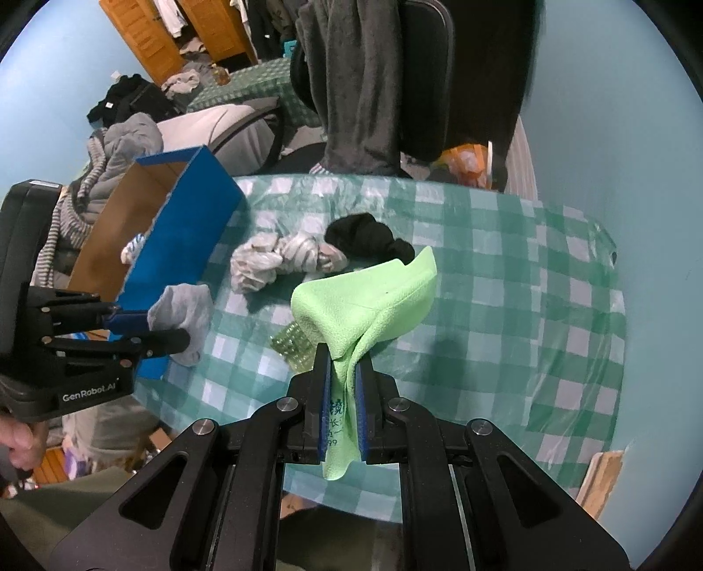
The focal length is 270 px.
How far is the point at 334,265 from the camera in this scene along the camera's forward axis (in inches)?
10.63

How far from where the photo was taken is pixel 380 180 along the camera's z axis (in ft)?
1.109

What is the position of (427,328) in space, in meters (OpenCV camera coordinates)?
(0.088, 0.044, 0.259)

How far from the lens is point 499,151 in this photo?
89.3 cm

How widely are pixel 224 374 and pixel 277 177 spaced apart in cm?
28.8

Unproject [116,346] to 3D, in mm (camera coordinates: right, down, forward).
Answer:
(-130, 36, 115)

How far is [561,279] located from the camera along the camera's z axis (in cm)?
23.6

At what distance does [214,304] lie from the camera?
1.072 ft

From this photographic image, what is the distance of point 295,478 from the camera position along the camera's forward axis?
8.94 inches

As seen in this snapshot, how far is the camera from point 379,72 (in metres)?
0.417

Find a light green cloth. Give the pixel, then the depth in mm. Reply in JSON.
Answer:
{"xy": [374, 294], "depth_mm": 116}

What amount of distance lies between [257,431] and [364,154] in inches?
25.45

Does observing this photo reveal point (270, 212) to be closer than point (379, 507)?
No

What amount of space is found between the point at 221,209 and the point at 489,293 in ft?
1.189

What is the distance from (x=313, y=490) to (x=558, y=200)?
696mm

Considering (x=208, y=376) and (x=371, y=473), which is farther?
(x=208, y=376)

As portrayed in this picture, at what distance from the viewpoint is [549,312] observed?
22.9 cm

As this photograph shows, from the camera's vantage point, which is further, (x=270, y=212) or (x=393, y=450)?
(x=270, y=212)
